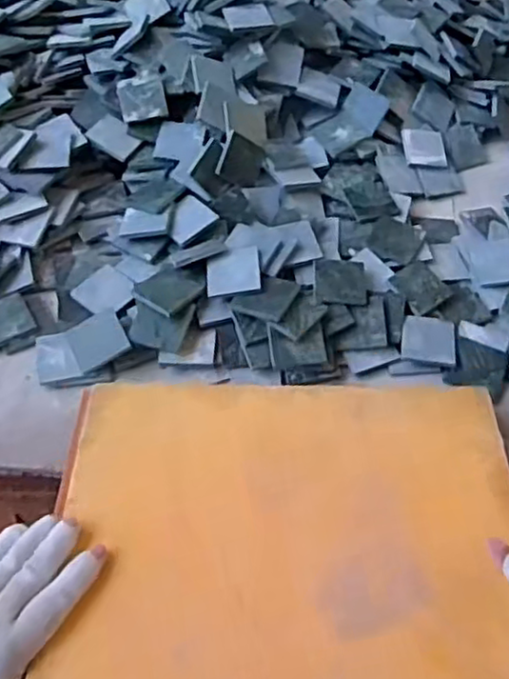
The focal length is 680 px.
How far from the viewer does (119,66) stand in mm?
779

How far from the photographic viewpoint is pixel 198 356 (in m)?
0.629

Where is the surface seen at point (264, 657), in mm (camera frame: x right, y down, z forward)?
(7, 197, 431)

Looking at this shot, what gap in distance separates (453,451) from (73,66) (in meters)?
0.612

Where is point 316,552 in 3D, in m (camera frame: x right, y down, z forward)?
(0.043, 0.146, 0.474)

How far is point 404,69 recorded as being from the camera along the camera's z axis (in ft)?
2.703

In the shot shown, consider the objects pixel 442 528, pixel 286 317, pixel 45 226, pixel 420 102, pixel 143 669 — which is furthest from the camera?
pixel 420 102

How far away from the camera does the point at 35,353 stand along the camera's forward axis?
646 millimetres

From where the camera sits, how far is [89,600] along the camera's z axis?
45.5 cm

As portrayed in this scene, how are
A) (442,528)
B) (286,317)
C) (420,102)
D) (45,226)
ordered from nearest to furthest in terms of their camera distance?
(442,528), (286,317), (45,226), (420,102)

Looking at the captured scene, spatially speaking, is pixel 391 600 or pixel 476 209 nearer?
pixel 391 600

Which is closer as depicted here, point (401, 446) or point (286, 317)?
point (401, 446)

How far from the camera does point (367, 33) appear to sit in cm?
81.8

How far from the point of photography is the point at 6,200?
698mm

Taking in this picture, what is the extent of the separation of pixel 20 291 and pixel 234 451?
0.298 m

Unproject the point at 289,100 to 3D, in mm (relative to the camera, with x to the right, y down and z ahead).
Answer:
(42, -285, 791)

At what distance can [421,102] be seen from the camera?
0.812m

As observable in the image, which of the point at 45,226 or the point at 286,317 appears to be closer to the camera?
the point at 286,317

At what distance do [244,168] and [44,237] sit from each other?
0.722 ft

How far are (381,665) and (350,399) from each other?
0.640 ft

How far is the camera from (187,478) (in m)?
0.515

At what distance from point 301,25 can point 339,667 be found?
0.678 meters

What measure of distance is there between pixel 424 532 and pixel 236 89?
0.542m
